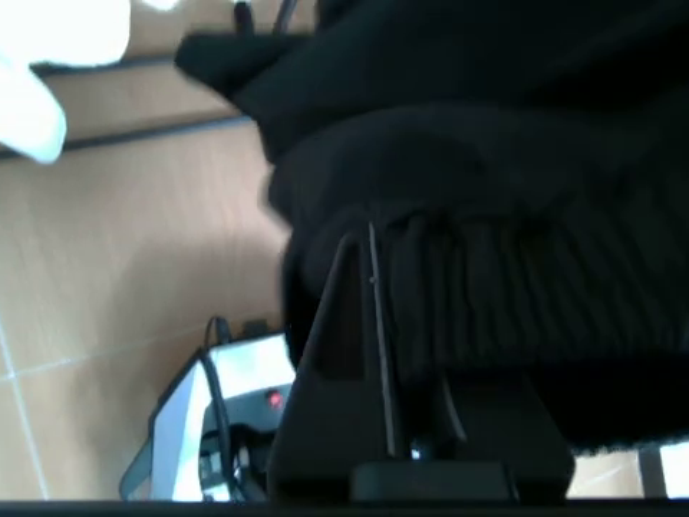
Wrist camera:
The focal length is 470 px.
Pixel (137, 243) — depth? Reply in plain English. I'd say 111.8 centimeters.
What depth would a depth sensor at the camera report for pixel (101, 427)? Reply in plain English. Depth: 108.7 centimeters.
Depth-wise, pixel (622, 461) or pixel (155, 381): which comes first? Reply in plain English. Pixel (155, 381) is closer.
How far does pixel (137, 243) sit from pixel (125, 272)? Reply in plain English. Straight line: 7.2 centimeters.
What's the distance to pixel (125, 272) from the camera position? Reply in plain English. 110.9 centimeters, roughly.
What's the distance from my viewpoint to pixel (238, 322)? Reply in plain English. About 118.1 centimeters.
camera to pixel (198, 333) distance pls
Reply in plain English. Maybe 115.3 centimeters.
